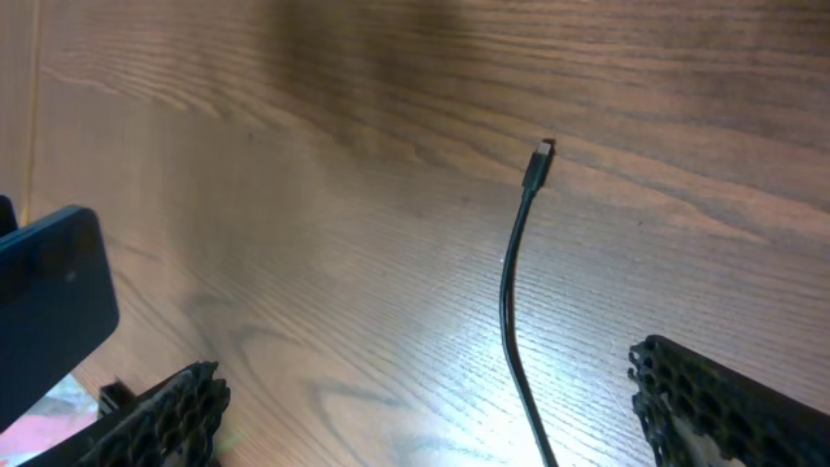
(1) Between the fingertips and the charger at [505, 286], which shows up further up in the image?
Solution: the charger at [505, 286]
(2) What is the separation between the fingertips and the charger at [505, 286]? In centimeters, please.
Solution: approximately 19 centimeters
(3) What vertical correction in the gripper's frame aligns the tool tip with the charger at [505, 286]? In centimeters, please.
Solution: down by 7 centimeters
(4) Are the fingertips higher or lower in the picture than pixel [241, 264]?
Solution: lower
